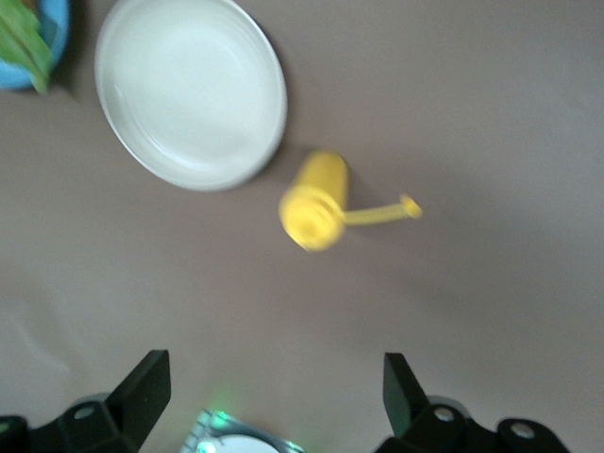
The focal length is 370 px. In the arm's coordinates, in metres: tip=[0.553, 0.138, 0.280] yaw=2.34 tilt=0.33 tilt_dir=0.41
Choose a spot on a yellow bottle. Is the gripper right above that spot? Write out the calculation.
Yellow bottle: at (317, 199)
Spot straight below the gripper: (308, 234)
Offset right in the picture ≈ 0.005 m
Offset up in the picture ≈ 0.024 m
Picture right, in the arm's axes = (cos(yaw), sin(yaw)) = (cos(2.34), sin(2.34)) = (-0.696, 0.718)
Picture up, in the arm's axes = (-sin(yaw), cos(yaw)) = (-0.718, -0.696)
Move = offset right * picture right + offset up * picture up = 0.005 * (-0.696, 0.718) + 0.024 * (-0.718, -0.696) = (-0.021, -0.013) m
Target = tip + move = (0.553, 0.138) + (-0.021, -0.013) = (0.532, 0.125) m
Length of the move = sqrt((-0.021)^2 + (-0.013)^2) = 0.025 m
Lined up (within 0.02 m)? 0.025 >= 0.02, so no
